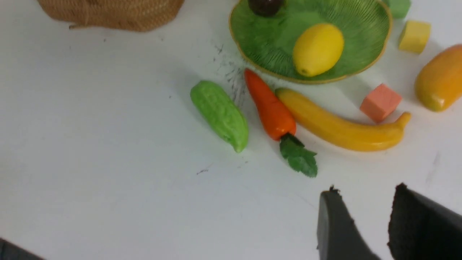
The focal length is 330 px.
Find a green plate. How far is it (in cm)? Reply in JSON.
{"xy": [265, 36], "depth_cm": 56.0}
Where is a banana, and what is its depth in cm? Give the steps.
Position in the image: (355, 136)
Edge pixels: (292, 113), (402, 135)
Apparent size = sqrt((402 - 292)**2 + (135 - 113)**2) = 112 px
True size ~ 14.6 cm
Depth = focal length * true size / apparent size = 330 * 14.6 / 112 = 43.0 cm
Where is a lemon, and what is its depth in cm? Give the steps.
Position in the image: (318, 49)
Edge pixels: (293, 61), (343, 36)
Apparent size = sqrt((343 - 293)**2 + (61 - 36)**2) = 56 px
True size ~ 7.7 cm
Depth = focal length * true size / apparent size = 330 * 7.7 / 56 = 45.4 cm
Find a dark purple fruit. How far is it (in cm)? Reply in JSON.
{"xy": [264, 11], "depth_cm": 53.7}
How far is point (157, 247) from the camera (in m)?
0.416
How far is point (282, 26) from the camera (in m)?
0.567
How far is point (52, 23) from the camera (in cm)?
61.2
